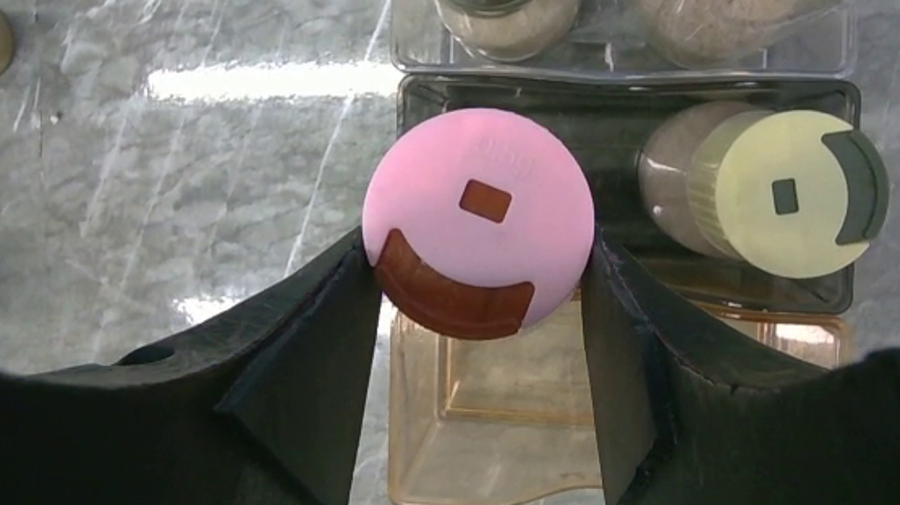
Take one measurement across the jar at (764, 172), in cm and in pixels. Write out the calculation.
Physical size ≈ 4.3 cm
Endpoints: (754, 266), (771, 111)
Apparent size = √((771 − 754)² + (266 − 111)²) = 156 px
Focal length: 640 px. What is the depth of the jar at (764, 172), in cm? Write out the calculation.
Depth = focal length × physical size ÷ apparent size = 640 × 4.3 ÷ 156 = 17.6 cm
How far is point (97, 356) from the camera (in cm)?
31.5
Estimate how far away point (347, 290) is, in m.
0.112
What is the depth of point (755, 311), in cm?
22.4
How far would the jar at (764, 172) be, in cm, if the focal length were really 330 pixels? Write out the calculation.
Depth = focal length × physical size ÷ apparent size = 330 × 4.3 ÷ 156 = 9.1 cm
